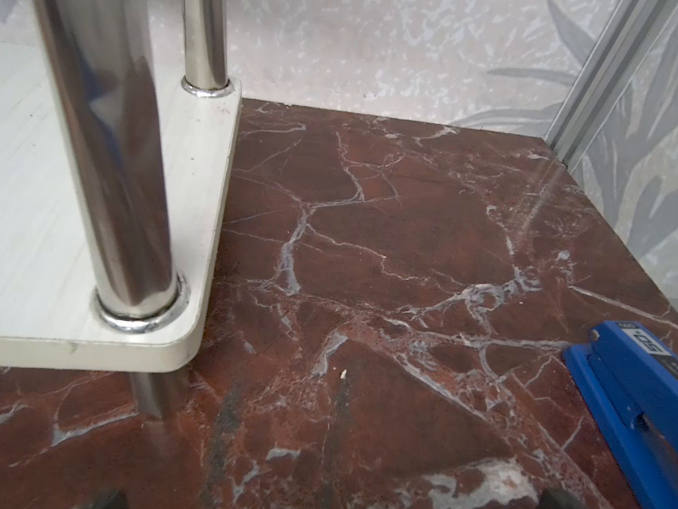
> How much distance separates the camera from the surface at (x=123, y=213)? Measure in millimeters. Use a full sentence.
The camera is separated from the surface at (x=123, y=213) by 106mm.
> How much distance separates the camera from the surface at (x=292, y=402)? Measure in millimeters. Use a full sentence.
The camera is separated from the surface at (x=292, y=402) by 195mm.
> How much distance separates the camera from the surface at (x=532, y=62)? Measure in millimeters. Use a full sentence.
The camera is separated from the surface at (x=532, y=62) by 440mm.
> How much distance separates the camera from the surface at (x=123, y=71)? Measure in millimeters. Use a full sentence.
The camera is separated from the surface at (x=123, y=71) by 90mm.
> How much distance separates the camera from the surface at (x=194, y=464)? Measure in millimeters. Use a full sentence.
The camera is separated from the surface at (x=194, y=464) by 168mm.
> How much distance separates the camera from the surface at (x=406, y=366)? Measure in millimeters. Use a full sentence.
The camera is separated from the surface at (x=406, y=366) by 222mm.
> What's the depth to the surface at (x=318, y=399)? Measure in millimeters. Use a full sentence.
Relative to the camera, the surface at (x=318, y=399) sits at a depth of 199mm.
